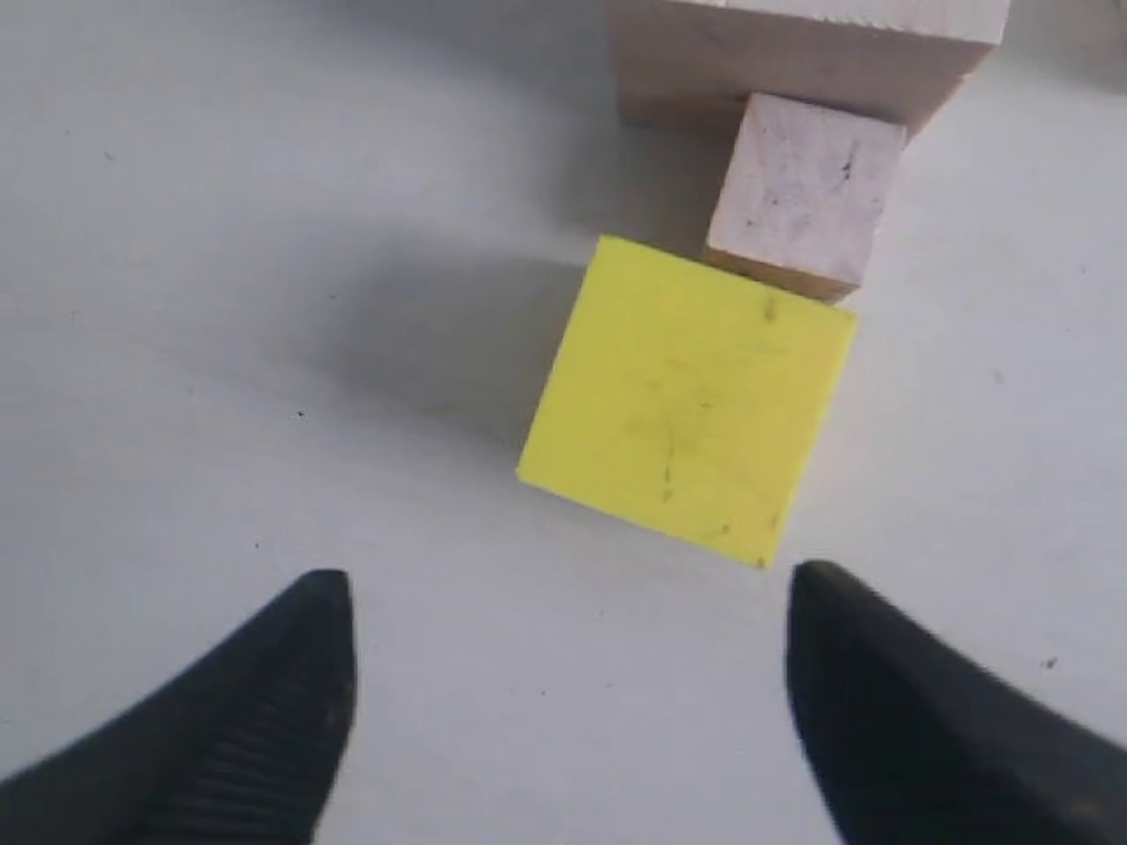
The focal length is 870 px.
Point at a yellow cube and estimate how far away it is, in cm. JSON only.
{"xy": [691, 388], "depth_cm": 19.4}
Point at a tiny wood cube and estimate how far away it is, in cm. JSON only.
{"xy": [812, 171], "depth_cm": 21.2}
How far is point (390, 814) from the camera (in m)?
0.263
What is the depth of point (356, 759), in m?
0.265
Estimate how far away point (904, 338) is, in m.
0.246
